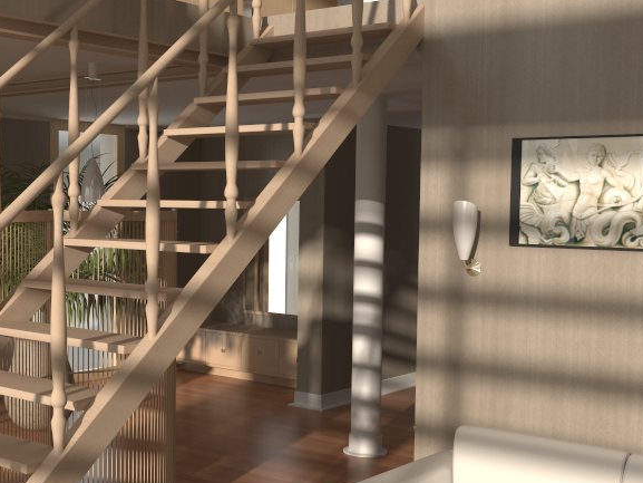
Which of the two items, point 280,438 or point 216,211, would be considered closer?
point 280,438

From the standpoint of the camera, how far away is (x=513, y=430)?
463 centimetres

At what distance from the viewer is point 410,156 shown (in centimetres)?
907

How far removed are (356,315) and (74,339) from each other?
3.29 meters

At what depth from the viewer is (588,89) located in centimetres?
439

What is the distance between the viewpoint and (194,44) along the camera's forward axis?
5088 mm

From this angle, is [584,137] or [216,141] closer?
[584,137]

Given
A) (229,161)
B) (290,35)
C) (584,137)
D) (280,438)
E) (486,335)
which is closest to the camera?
(229,161)

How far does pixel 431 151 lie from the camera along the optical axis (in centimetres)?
484

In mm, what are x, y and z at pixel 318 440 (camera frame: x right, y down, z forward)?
(-25, 1416, 7039)

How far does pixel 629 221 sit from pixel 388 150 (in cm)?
459

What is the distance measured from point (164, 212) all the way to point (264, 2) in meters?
2.66

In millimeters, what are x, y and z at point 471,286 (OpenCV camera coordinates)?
(707, 212, 4732)

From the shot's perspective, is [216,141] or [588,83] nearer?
[588,83]

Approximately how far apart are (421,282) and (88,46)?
1.95 meters

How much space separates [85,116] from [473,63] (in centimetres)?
458

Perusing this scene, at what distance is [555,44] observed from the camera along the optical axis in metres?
4.47

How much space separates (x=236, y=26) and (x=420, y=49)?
137 centimetres

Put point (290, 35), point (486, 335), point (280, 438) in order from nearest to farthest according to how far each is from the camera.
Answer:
point (486, 335) < point (290, 35) < point (280, 438)

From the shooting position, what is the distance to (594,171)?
436 centimetres

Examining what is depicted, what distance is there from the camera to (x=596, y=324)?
173 inches

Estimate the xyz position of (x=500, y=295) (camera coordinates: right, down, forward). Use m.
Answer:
(0.83, 0.25, 4.65)

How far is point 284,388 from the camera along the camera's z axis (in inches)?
352
